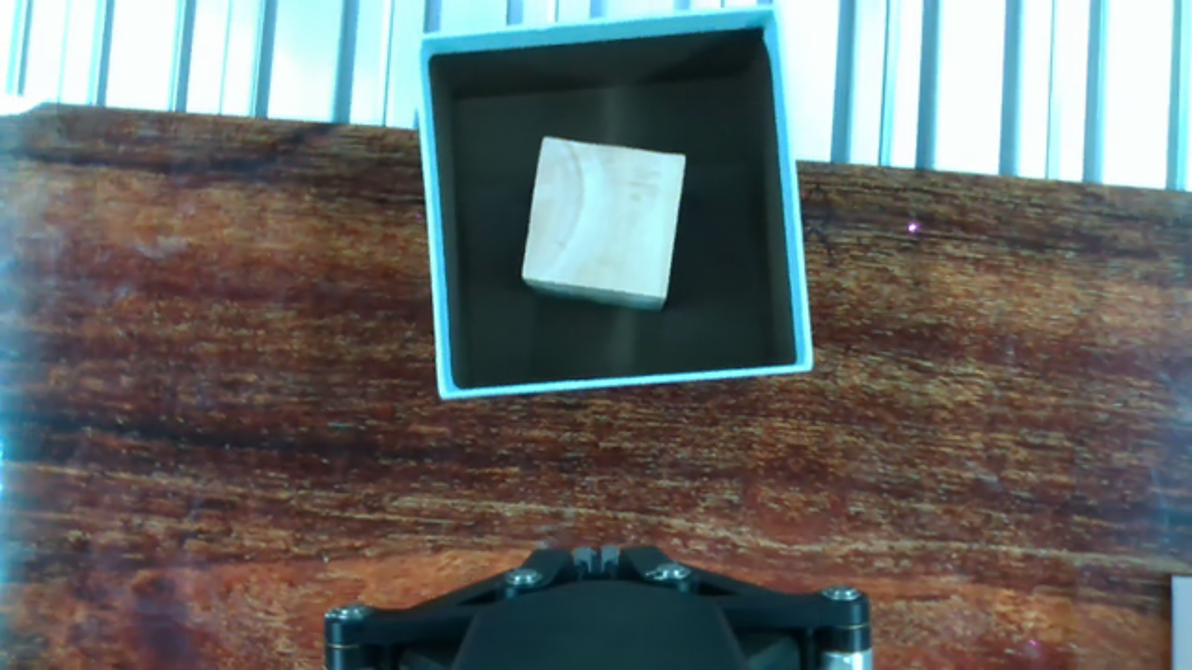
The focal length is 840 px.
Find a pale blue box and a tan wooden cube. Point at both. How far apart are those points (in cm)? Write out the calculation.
Pale blue box: pixel (792, 242), depth ≈ 34.1 cm
Tan wooden cube: pixel (604, 222), depth ≈ 34.2 cm
Difference across the image ≈ 7.7 cm
Depth difference = 34.2 - 34.1 = 0.1 cm
Distance = sqrt(difference across the image^2 + depth difference^2) = sqrt(7.7^2 + 0.1^2) = 7.7 cm
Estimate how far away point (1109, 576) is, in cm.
39.4
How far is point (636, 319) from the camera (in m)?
0.399
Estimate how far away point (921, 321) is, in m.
0.401
